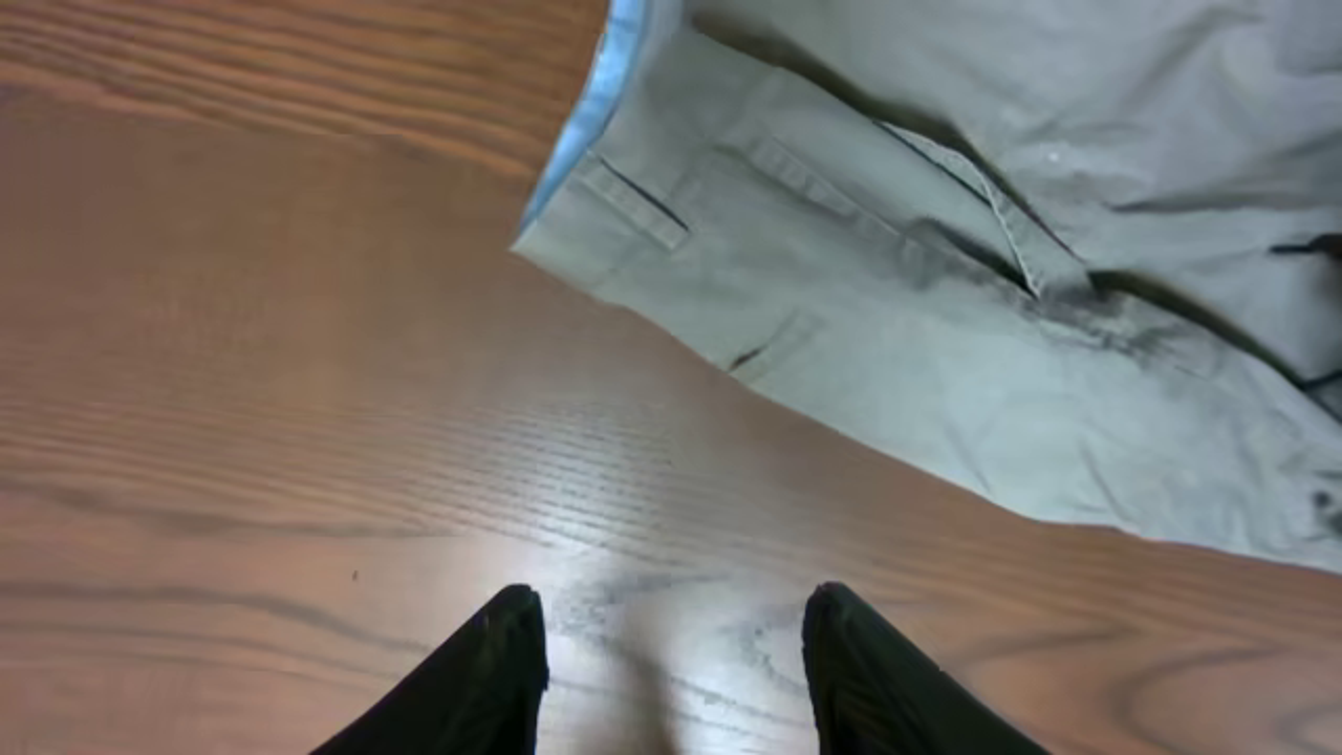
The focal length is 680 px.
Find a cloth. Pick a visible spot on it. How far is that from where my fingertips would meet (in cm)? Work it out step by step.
Where the fingertips would meet: pixel (667, 619), depth ≈ 9.5 cm
Cloth: pixel (758, 217), depth ≈ 30.8 cm
Ahead = object depth - fingertip depth = 30.8 - 9.5 = 21.3 cm
Right of the fingertips ≈ 3.9 cm
Down from the fingertips ≈ -10.7 cm
Straight-line distance = √(ahead² + right² + down²) = √(21.3² + 3.9² + (-10.7)²) = 24.2 cm
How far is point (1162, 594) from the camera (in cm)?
36.3
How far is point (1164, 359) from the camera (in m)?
0.340
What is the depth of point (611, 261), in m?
0.310
